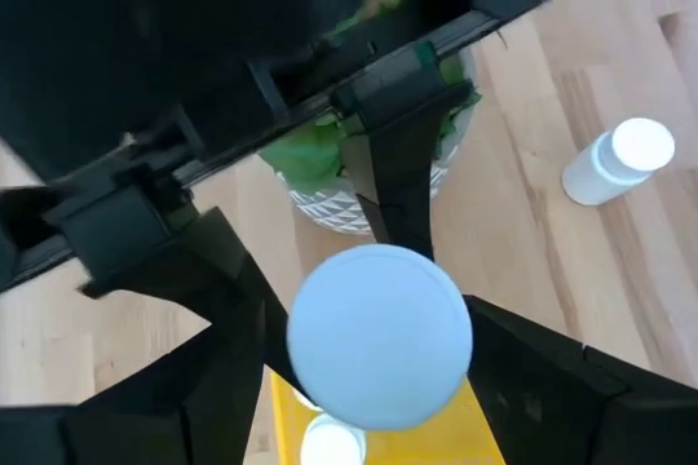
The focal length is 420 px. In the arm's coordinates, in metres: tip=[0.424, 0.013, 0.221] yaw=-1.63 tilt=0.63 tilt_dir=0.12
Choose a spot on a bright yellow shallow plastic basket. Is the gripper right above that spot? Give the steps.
Bright yellow shallow plastic basket: pixel (451, 441)
Going straight down, the gripper lands at: (357, 311)
Error right in the image ≈ 0.055 m
Error up in the image ≈ -0.070 m
Image right, in the arm's axes = (cos(yaw), sin(yaw)) = (cos(-1.63), sin(-1.63)) = (-0.059, -0.998)
Image up, in the arm's axes = (-sin(yaw), cos(yaw)) = (0.998, -0.059)
Move = error right × image right + error up × image up = 0.055 × (-0.059, -0.998) + (-0.070) × (0.998, -0.059) = (-0.073, -0.051) m
Goal = tip + move = (0.424, 0.013) + (-0.073, -0.051) = (0.351, -0.038) m
Distance to move = √((-0.073)² + (-0.051)²) = 0.089 m
Lined up (within 0.02 m)? 0.089 ≥ 0.02, so no
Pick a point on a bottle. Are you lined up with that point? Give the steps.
Bottle: pixel (630, 153)
Going straight down, the gripper lands at: (357, 311)
Error right in the image ≈ 0.168 m
Error up in the image ≈ 0.111 m
Image right, in the arm's axes = (cos(yaw), sin(yaw)) = (cos(-1.63), sin(-1.63)) = (-0.059, -0.998)
Image up, in the arm's axes = (-sin(yaw), cos(yaw)) = (0.998, -0.059)
Move = error right × image right + error up × image up = 0.168 × (-0.059, -0.998) + 0.111 × (0.998, -0.059) = (0.101, -0.174) m
Goal = tip + move = (0.424, 0.013) + (0.101, -0.174) = (0.525, -0.161) m
Distance to move = √(0.101² + (-0.174)²) = 0.201 m
Lined up (within 0.02 m)? 0.201 ≥ 0.02, so no
